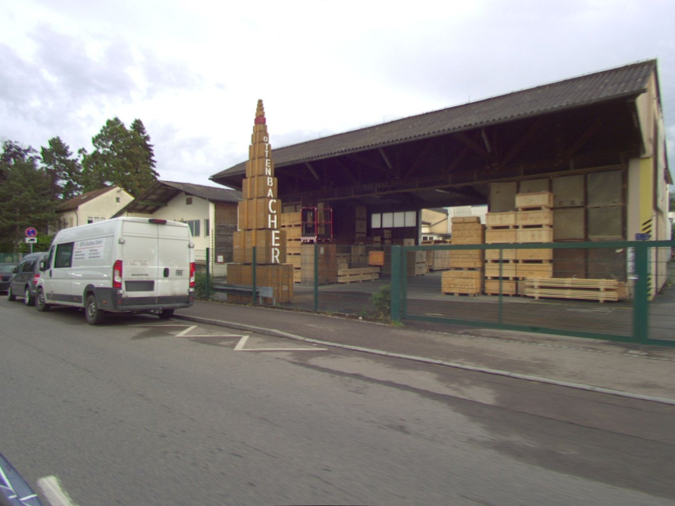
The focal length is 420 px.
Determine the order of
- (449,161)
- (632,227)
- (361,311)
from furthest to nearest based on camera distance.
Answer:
(449,161) → (632,227) → (361,311)

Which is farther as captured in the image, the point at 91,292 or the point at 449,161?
the point at 449,161

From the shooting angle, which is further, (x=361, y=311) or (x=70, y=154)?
(x=70, y=154)

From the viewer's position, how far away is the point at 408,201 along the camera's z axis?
97.1 feet

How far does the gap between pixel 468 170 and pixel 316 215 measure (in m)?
7.10

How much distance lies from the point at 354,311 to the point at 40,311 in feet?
30.3

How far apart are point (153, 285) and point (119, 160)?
6381 cm

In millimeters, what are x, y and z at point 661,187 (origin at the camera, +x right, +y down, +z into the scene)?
(10822, -2118, 14316)

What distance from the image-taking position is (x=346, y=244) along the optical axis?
28644 millimetres

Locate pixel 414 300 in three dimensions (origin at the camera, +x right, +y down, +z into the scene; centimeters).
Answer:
(169, 101, 929)

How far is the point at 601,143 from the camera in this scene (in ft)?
46.5

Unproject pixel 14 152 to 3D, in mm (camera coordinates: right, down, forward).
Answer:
(-44080, -13389, 56417)

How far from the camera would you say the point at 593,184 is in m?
14.0

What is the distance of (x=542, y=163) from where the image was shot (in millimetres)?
14979

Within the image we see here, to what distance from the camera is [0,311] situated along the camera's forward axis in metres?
12.0

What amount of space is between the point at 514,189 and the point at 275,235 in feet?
29.1

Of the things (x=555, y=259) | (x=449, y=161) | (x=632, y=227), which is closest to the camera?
(x=632, y=227)

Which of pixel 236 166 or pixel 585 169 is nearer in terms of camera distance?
pixel 585 169

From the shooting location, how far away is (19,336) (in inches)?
311

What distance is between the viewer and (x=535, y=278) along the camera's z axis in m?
14.0

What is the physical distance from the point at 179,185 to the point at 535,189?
23180 millimetres

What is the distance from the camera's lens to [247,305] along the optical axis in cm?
1215

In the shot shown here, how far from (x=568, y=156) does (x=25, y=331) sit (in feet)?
52.9
